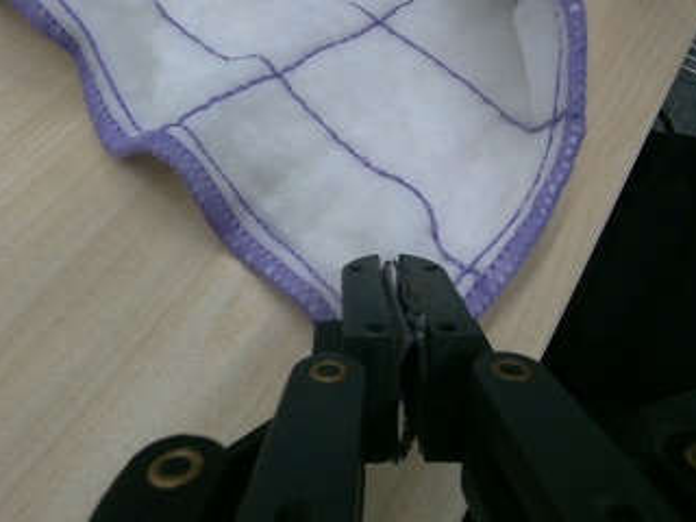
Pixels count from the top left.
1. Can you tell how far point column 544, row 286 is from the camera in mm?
119mm
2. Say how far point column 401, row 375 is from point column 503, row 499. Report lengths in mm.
23mm
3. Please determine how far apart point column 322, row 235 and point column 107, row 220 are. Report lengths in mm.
58mm
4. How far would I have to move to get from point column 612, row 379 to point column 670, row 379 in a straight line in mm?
24mm
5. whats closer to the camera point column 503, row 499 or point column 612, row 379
point column 503, row 499
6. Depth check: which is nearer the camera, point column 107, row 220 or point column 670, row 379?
point column 107, row 220
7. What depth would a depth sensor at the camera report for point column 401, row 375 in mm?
77mm
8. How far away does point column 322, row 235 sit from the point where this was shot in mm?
105mm
